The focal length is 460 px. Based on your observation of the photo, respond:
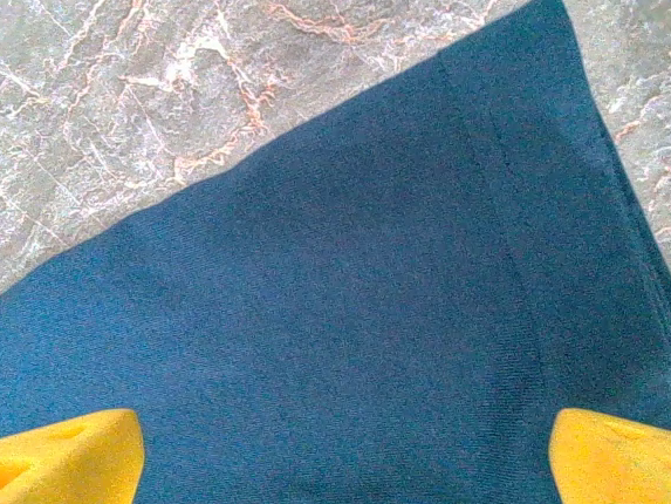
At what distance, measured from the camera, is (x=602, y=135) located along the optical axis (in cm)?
10.2

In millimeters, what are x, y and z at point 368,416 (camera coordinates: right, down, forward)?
(10, 49, 134)

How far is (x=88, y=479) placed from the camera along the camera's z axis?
0.076m

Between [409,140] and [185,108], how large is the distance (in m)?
0.065

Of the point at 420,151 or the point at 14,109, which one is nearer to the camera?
the point at 420,151

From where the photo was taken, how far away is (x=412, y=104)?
11.2 cm

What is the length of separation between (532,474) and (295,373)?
0.069 meters

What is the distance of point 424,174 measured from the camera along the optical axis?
117 mm

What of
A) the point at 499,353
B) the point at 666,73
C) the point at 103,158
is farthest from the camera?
the point at 103,158

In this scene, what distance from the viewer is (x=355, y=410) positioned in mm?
135

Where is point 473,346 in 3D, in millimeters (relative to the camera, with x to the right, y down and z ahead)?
(37, 25, 121)

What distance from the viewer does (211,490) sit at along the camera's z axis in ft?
0.483

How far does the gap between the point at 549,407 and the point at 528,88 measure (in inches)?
3.05

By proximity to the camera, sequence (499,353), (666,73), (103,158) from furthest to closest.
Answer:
(103,158)
(499,353)
(666,73)

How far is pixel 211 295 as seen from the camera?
140 millimetres

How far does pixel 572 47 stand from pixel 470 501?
0.375 ft

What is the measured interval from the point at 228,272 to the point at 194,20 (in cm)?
7.1

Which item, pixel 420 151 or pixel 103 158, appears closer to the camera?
pixel 420 151

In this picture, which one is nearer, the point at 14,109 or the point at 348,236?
the point at 348,236

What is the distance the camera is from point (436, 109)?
0.365 feet

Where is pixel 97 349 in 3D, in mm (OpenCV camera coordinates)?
(-79, 32, 152)

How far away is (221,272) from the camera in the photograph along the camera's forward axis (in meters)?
0.138

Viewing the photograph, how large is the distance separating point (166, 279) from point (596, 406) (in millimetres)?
123
